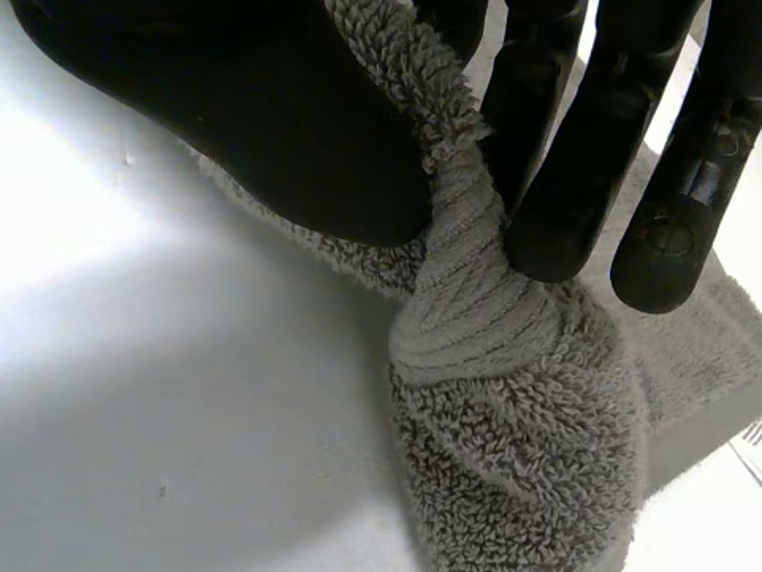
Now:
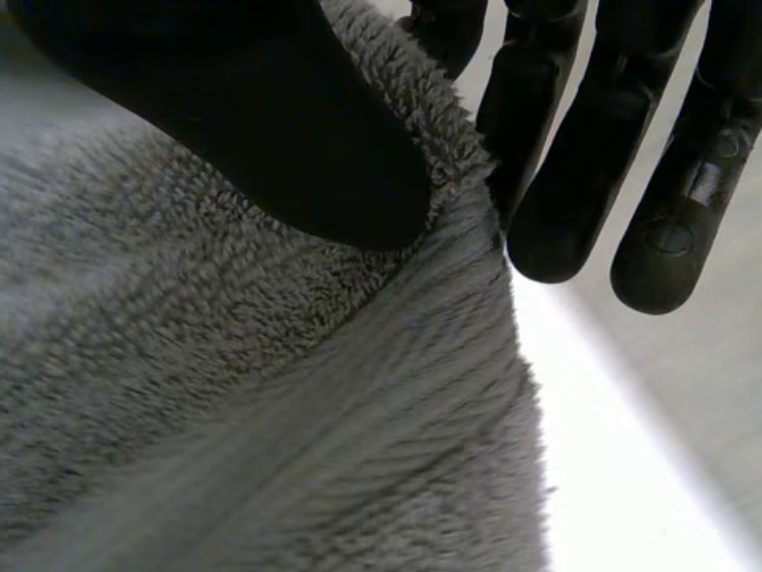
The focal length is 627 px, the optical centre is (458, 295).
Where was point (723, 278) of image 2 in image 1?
out of view
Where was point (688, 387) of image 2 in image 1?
out of view
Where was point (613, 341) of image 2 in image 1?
out of view
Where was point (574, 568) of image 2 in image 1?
out of view
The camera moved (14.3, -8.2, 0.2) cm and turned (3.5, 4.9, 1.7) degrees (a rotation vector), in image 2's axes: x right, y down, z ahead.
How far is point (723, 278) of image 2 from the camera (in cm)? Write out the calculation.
In image 1: out of view, so can't triangulate
Depth by eye: about 56.8 cm
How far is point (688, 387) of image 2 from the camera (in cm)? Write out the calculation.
In image 1: out of view, so can't triangulate
Depth by eye: about 60.4 cm
